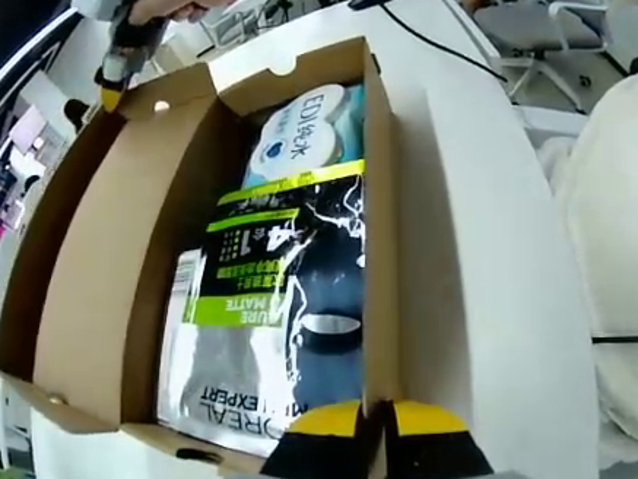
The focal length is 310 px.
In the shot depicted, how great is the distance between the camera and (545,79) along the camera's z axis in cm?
110.1

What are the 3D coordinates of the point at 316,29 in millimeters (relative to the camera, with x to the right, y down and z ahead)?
(-25, -423, 517)

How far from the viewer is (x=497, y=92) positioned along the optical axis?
244 mm

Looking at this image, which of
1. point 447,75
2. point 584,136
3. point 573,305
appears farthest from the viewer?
point 447,75

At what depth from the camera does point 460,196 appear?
8.21 inches

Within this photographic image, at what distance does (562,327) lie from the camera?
0.134m

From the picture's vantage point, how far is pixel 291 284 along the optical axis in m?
0.154

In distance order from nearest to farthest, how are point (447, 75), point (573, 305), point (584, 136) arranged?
point (573, 305) < point (584, 136) < point (447, 75)

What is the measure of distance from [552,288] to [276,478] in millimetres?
182

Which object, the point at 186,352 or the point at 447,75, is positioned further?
the point at 447,75

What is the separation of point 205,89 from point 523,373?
346 millimetres

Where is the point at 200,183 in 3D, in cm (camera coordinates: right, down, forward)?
(-10.0, -4.8, 24.3)

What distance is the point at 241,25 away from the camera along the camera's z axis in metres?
1.987

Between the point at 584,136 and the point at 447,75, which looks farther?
the point at 447,75

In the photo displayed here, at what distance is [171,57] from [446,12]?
406.8 cm

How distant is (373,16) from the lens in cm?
45.5

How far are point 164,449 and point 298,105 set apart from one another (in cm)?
25.7

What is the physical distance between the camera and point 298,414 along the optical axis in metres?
0.122

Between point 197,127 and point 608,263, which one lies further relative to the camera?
point 197,127

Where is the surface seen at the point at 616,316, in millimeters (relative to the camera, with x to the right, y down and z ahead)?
(199, 48, 129)

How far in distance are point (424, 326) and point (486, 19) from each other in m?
1.542

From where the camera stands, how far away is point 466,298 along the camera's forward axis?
173 mm

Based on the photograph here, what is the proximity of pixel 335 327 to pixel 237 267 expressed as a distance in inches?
2.85
